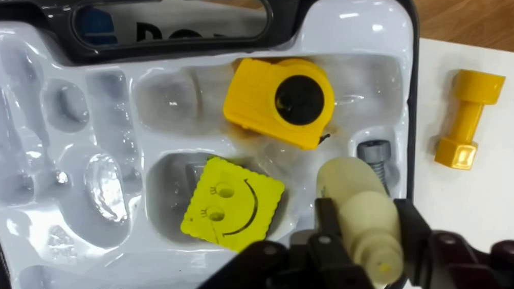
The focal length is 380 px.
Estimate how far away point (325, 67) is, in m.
0.231
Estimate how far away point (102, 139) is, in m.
0.222
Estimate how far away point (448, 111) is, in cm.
27.6
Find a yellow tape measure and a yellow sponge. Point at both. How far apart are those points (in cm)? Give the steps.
Yellow tape measure: at (272, 94), depth ≈ 22.1 cm
Yellow sponge: at (236, 202), depth ≈ 22.5 cm
Offset across the image ≈ 6.7 cm
Depth offset = 22.5 - 22.1 = 0.4 cm
Straight-line distance = √(offset across the image² + depth offset²) = √(6.7² + 0.4²) = 6.7 cm
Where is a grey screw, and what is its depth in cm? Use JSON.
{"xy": [374, 151], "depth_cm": 22.8}
